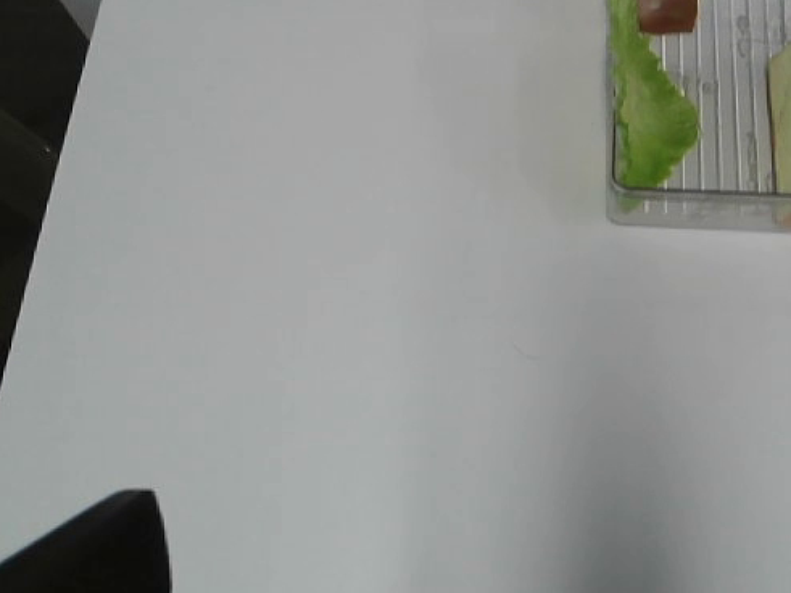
Input: Suppose you drive the end effector forward by 600 millimetres. Would you still come up short of the green lettuce leaf? True or false?
Output: False.
Input: Tell me which way, left or right, the TCP should go for the green lettuce leaf.
Output: Right.
Input: What vertical offset, in the gripper frame, lies between the green lettuce leaf and the gripper's approach axis?
Output: 24 millimetres up.
